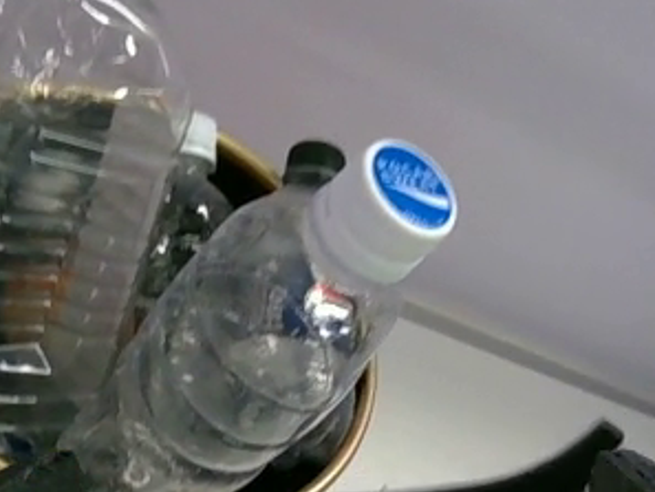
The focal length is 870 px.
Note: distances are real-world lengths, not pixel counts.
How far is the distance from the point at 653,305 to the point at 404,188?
29.49 inches

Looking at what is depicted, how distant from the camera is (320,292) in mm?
244

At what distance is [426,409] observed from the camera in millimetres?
787

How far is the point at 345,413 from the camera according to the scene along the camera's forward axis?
14.93 inches

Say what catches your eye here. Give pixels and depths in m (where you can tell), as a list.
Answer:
- blue cap [411, 186]: 0.219 m
- tall clear bottle [43, 162]

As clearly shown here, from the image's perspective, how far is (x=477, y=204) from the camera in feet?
2.588

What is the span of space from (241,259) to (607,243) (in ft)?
2.075

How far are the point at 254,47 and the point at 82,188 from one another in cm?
36.9

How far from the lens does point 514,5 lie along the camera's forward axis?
0.650 meters

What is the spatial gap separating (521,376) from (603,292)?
12.0cm

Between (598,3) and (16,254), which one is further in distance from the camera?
(598,3)

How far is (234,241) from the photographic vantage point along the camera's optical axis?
27.1cm

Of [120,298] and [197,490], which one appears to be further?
[120,298]

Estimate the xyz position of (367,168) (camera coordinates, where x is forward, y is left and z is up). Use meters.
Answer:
(0.216, -0.010, 0.018)

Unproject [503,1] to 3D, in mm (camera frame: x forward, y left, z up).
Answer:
(647, -128, 175)

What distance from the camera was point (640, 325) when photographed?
910mm

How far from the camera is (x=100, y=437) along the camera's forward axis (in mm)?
312

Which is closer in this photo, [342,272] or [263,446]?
[342,272]
